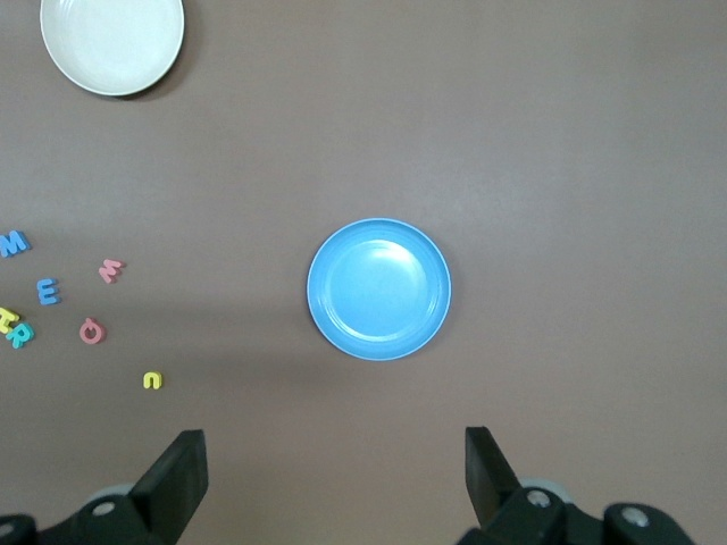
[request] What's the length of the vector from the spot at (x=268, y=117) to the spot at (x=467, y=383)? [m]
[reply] The distance is about 0.473 m.
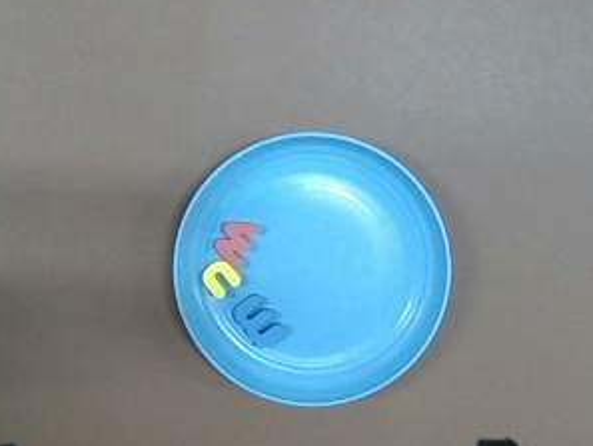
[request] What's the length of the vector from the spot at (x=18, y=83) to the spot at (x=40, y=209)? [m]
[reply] The distance is about 0.094 m.
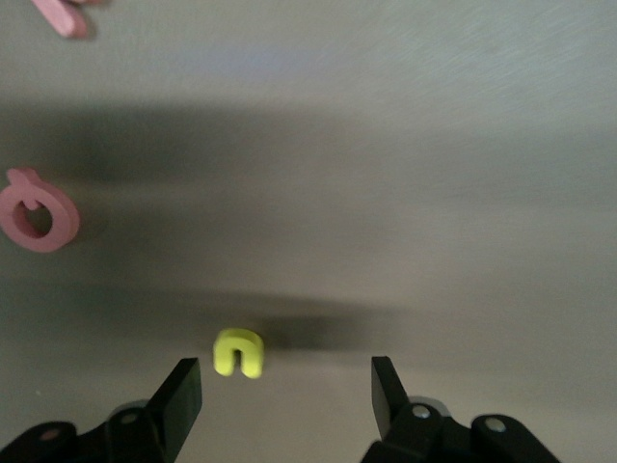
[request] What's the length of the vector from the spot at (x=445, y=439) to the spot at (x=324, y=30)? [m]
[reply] The distance is about 0.142 m.
